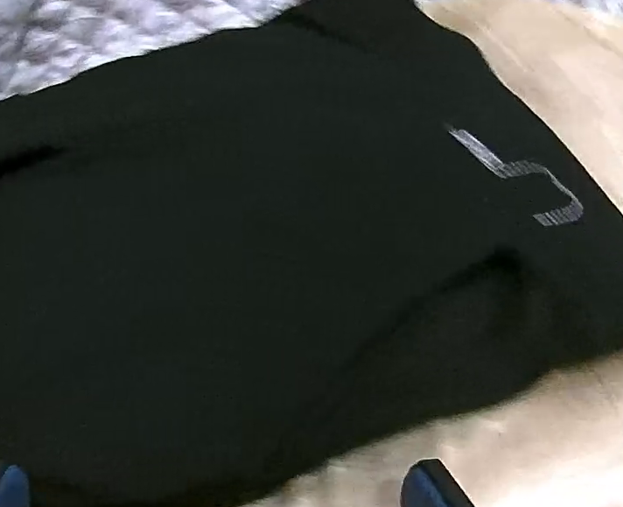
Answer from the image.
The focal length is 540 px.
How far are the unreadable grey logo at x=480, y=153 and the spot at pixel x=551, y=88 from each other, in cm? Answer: About 9.7 cm
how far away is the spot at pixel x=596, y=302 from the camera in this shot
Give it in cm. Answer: About 15.3 cm
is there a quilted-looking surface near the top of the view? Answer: yes, there's a pale quilted-looking surface along the top.
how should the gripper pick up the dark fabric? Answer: pinch an edge gently and lift slowly
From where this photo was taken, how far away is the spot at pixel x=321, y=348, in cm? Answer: About 15.3 cm
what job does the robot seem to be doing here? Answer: probably handling or folding a piece of fabric
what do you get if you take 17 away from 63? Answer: 63 minus 17 is 46.
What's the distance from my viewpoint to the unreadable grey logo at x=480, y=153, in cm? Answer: About 23.1 cm
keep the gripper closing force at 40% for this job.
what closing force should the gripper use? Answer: 40%
